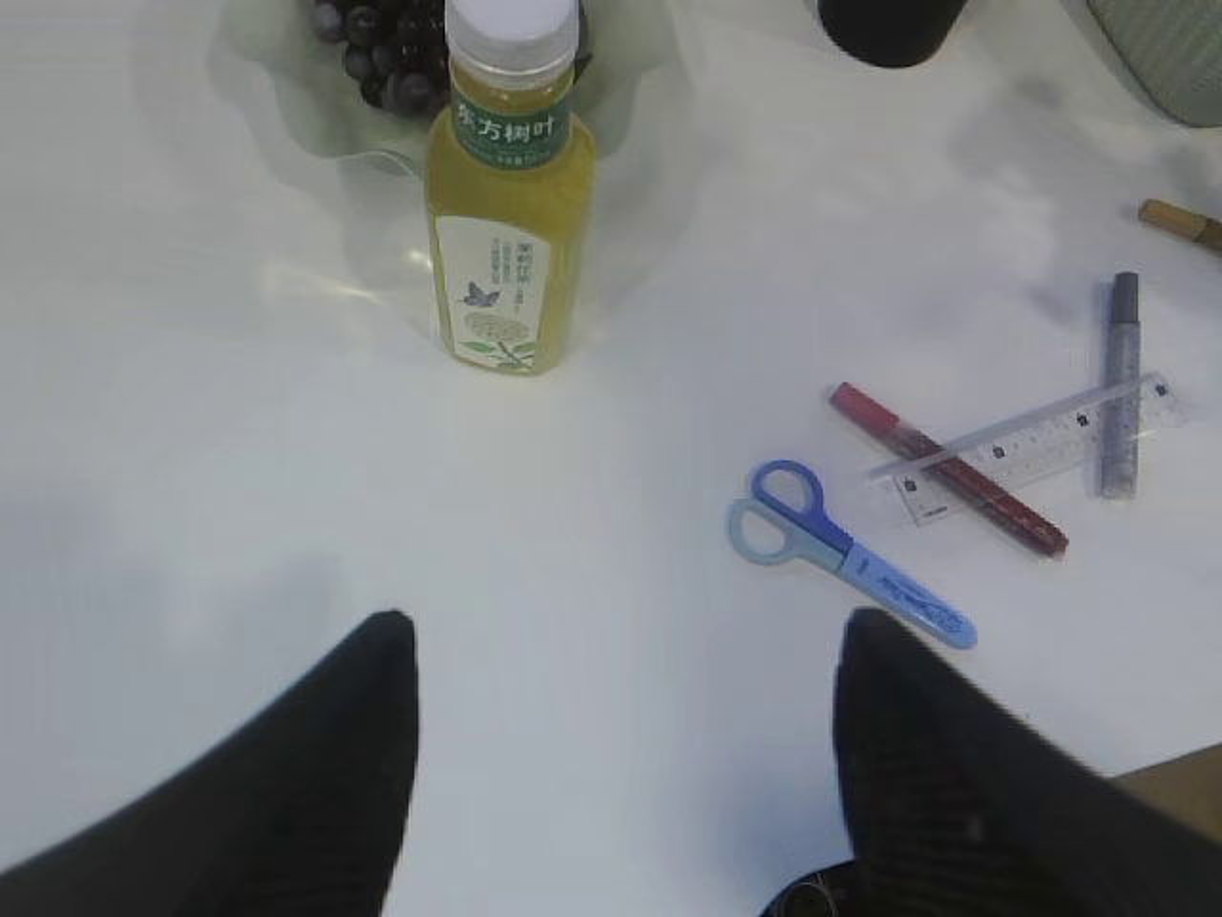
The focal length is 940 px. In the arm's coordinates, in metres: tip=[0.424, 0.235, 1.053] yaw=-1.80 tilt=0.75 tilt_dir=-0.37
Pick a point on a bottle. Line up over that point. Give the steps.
Bottle: pixel (510, 151)
Where the gripper would land: (531, 760)
Offset right in the picture ~ -0.021 m
Offset up in the picture ~ 0.187 m
Picture right, in the arm's axes = (cos(yaw), sin(yaw)) = (cos(-1.80), sin(-1.80)) = (-0.227, -0.974)
Picture up, in the arm's axes = (-sin(yaw), cos(yaw)) = (0.974, -0.227)
Move = offset right * picture right + offset up * picture up = -0.021 * (-0.227, -0.974) + 0.187 * (0.974, -0.227) = (0.187, -0.022) m
Target = tip + move = (0.424, 0.235) + (0.187, -0.022) = (0.611, 0.213) m
Length of the move = sqrt(0.187**2 + (-0.022)**2) = 0.188 m
Lined up already (within 0.02 m)? 0.188 >= 0.02, so no
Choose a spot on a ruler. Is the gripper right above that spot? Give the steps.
Ruler: pixel (1051, 440)
Where the gripper would land: (531, 760)
Offset right in the picture ~ 0.250 m
Offset up in the picture ~ 0.152 m
Picture right, in the arm's axes = (cos(yaw), sin(yaw)) = (cos(-1.80), sin(-1.80)) = (-0.227, -0.974)
Picture up, in the arm's axes = (-sin(yaw), cos(yaw)) = (0.974, -0.227)
Move = offset right * picture right + offset up * picture up = 0.250 * (-0.227, -0.974) + 0.152 * (0.974, -0.227) = (0.091, -0.278) m
Target = tip + move = (0.424, 0.235) + (0.091, -0.278) = (0.515, -0.043) m
Length of the move = sqrt(0.091**2 + (-0.278)**2) = 0.293 m
Lined up (within 0.02 m)? 0.293 >= 0.02, so no
